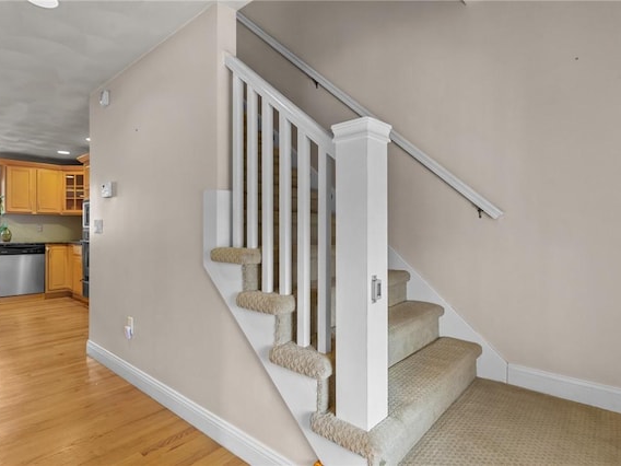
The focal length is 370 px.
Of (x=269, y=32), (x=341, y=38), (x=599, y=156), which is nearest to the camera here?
(x=599, y=156)

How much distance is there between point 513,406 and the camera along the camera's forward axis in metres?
1.88

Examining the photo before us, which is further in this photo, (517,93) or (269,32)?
(269,32)

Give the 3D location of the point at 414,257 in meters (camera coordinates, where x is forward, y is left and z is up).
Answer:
(2.46, -0.68, -0.16)

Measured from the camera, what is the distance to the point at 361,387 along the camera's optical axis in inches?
51.7

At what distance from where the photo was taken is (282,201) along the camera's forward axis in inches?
65.5

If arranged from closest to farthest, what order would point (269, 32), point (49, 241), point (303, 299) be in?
point (303, 299), point (269, 32), point (49, 241)

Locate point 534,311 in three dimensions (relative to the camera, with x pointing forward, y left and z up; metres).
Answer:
(2.05, -1.19, -0.42)

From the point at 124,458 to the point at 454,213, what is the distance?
2.21 metres

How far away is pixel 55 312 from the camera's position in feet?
15.9

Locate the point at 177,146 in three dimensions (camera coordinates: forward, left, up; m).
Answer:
(2.21, 0.79, 0.52)

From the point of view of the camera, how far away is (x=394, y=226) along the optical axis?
101 inches

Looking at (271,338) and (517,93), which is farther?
(517,93)

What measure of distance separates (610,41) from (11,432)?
366 centimetres

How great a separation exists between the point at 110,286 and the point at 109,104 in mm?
1422

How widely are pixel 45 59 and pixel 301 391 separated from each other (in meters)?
2.78

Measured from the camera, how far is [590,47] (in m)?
1.87

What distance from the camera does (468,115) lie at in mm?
2239

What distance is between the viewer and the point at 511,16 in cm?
209

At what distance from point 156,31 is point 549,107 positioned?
2.24 m

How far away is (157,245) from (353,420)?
5.36ft

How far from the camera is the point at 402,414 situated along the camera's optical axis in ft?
4.74

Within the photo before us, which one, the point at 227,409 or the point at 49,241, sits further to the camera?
the point at 49,241
